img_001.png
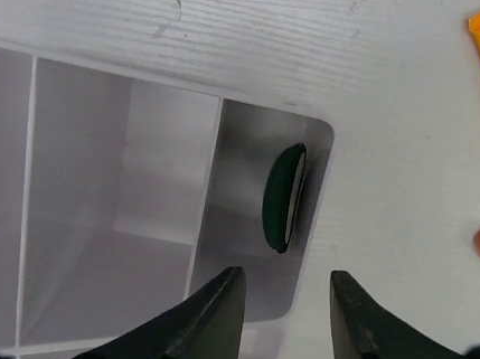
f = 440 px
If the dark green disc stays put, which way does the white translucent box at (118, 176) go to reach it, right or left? right
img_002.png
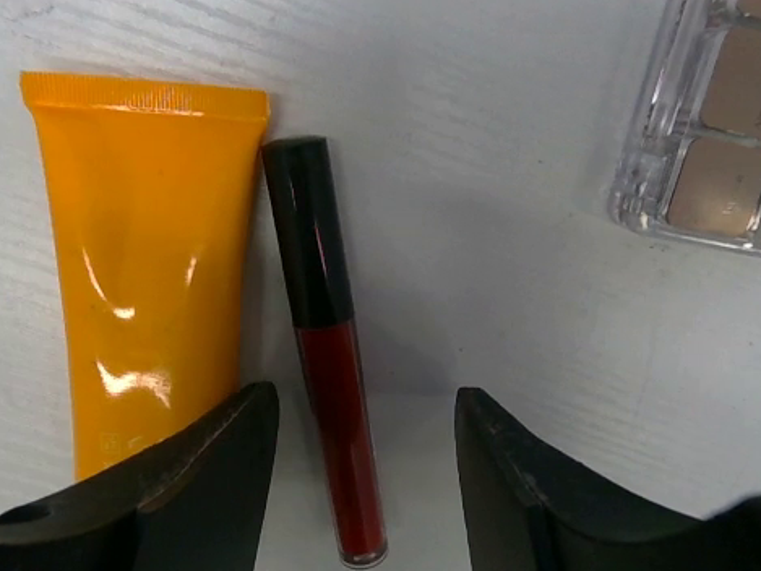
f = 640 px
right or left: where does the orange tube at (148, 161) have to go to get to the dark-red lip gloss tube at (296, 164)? right
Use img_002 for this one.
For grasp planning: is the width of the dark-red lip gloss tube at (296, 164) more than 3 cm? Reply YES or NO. NO
